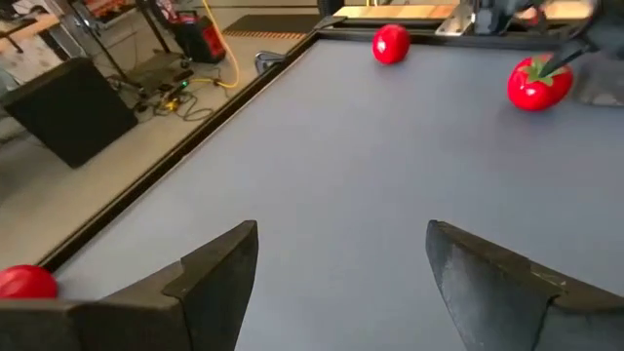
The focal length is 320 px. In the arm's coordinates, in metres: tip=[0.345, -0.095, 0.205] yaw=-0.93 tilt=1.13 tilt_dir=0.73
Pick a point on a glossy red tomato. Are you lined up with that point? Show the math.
Glossy red tomato: pixel (533, 92)
Going straight down, the gripper lands: below the image
Offset right in the image ≈ 0.237 m
Offset up in the image ≈ 0.289 m
Image right, in the arm's axes = (cos(yaw), sin(yaw)) = (cos(-0.93), sin(-0.93)) = (0.598, -0.802)
Image up, in the arm's axes = (-sin(yaw), cos(yaw)) = (0.802, 0.598)
Move = offset right · image right + offset up · image up = 0.237 · (0.598, -0.802) + 0.289 · (0.802, 0.598) = (0.374, -0.017) m
Target = tip + move = (0.345, -0.095) + (0.374, -0.017) = (0.719, -0.112) m
Distance to move = √(0.374² + (-0.017)²) = 0.374 m
Lined up (within 0.02 m)? 0.374 ≥ 0.02, so no
